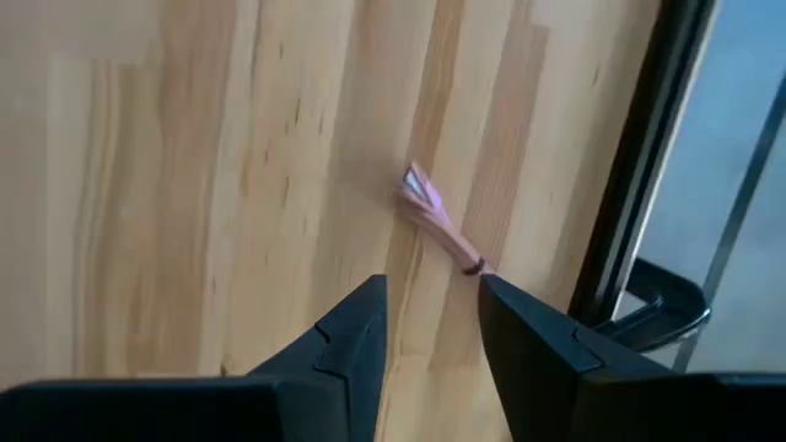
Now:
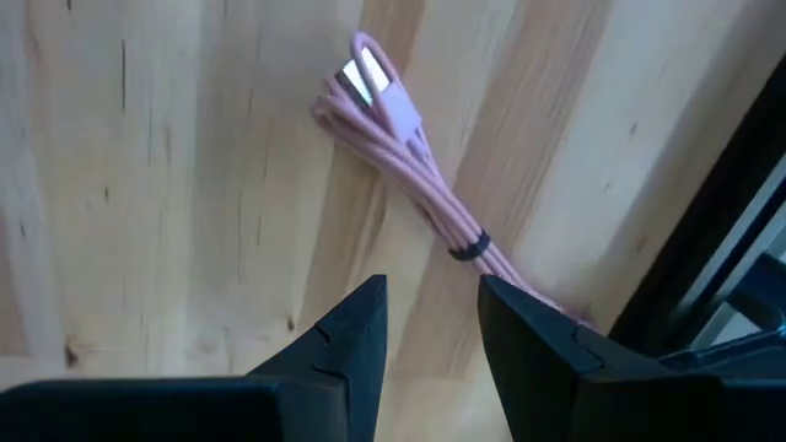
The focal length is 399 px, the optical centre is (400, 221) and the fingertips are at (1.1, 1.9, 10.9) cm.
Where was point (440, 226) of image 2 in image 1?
[455, 254]
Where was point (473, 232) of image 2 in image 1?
[475, 257]
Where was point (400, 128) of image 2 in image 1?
[435, 203]
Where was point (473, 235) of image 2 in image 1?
[475, 258]
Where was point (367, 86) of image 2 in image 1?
[419, 184]
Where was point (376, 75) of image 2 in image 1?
[421, 179]
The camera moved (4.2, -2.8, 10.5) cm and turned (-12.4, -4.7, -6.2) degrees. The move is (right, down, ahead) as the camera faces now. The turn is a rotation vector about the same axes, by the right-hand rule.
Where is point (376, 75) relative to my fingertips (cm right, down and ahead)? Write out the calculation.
In image 1: (421, 179)
Lens distortion: small
Corrected for the turn = (421, 179) rotated by (12.4, 4.7, 6.2) degrees = (465, 92)
Parallax in x = 465 - 376 = 89 px
Pixels from centre = 465 - 400 = 65 px
Depth = (focal length * move right - pixels from centre * move ahead) / parallax = (399 * 4.2 - 65 * 10.5) / 89 = (1675.8 - 682.5) / 89 = 993.3 / 89 = 11.2 cm
Right of the camera = (x - centre x) * depth / focal length = (376 - 400) * 11.2 / 399 = -0.7 cm
Down from the camera = (y - centre y) * depth / focal length = (75 - 221) * 11.2 / 399 = -4.1 cm
From the fingertips = (right, down, depth) - fingertips = (-0.7, -4.1, 11.2) - (1.1, 1.9, 10.9) = (-1.8, -6.0, 0.3) cm
If I closed now, would that point be between the fingertips? no
